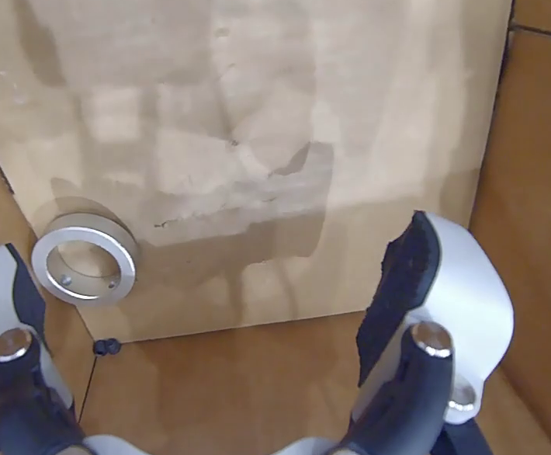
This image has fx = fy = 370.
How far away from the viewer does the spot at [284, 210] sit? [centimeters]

Its depth is about 17.5 centimeters.

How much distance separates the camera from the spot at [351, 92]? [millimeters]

I'd say 148 millimeters.

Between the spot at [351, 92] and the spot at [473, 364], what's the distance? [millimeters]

Roughly 106 millimeters.

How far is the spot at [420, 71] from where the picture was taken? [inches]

Its depth is about 5.8 inches.

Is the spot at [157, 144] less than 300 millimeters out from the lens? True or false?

true

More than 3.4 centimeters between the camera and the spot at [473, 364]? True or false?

true

